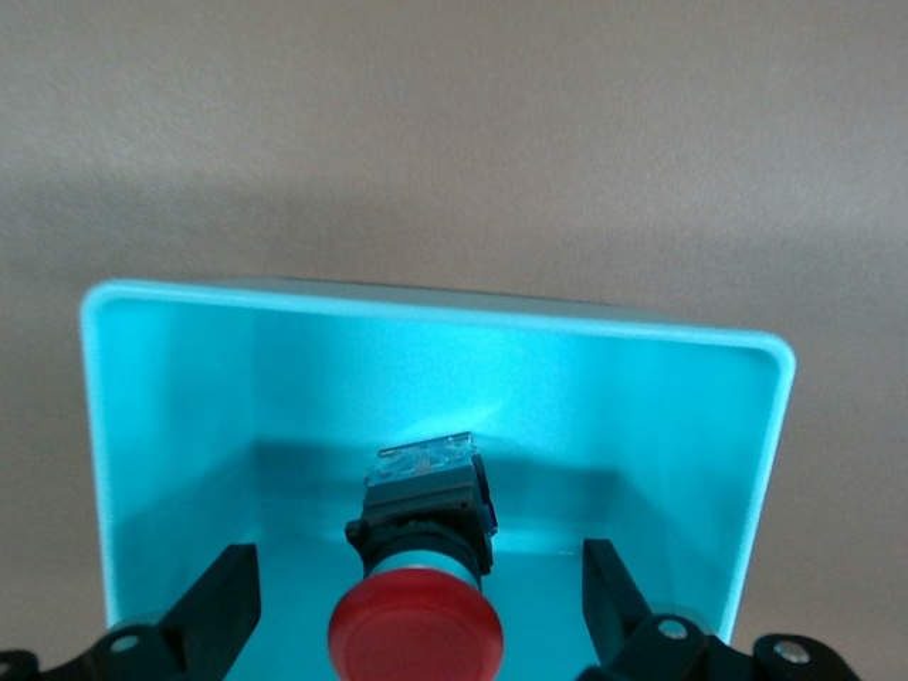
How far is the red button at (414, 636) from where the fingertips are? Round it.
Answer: The gap is 4 cm.
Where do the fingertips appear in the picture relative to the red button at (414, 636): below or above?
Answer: The fingertips appear above the red button at (414, 636) in the picture.
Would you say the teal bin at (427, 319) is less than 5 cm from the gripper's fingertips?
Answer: No.
